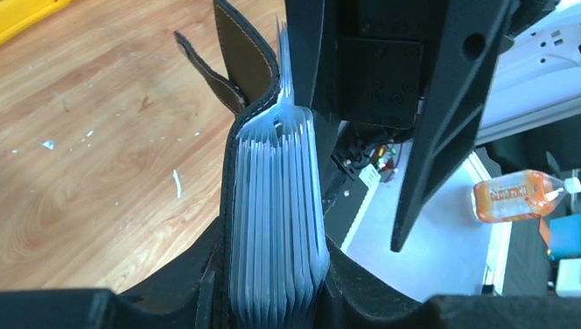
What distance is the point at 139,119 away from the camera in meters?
0.427

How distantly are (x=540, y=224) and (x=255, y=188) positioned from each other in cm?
448.3

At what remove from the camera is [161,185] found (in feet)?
1.384

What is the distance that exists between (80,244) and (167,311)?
0.347 metres

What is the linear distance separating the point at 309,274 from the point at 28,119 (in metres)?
0.372

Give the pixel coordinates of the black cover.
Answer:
[248, 46]

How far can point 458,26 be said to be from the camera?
13.9cm

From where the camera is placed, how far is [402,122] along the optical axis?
20.0 cm

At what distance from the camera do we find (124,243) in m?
0.378

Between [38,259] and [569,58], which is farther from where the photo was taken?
[569,58]

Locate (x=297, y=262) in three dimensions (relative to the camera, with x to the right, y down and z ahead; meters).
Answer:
(0.002, 0.025, 0.093)

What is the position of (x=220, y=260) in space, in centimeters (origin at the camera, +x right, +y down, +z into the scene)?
(-2.0, 2.7, 10.4)

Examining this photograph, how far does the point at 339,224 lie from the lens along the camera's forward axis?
590 mm

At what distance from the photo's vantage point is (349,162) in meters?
0.647

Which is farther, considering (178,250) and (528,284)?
(528,284)

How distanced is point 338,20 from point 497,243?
96.1cm

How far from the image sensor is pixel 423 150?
14.4 centimetres

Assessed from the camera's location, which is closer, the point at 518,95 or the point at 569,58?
the point at 569,58
